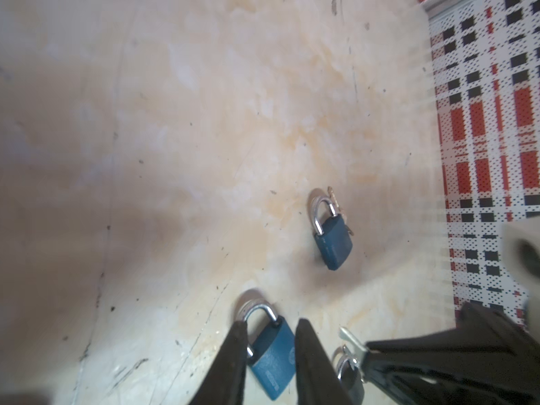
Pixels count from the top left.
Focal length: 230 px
- Find the distance between the padlock @ x=333, y=241 and the camera. I need it in millimeters. Tell me briefly.
- Around 208mm.
- what length is the padlock @ x=333, y=241
I need it in millimeters. Tell me briefly.
- Roughly 62mm.
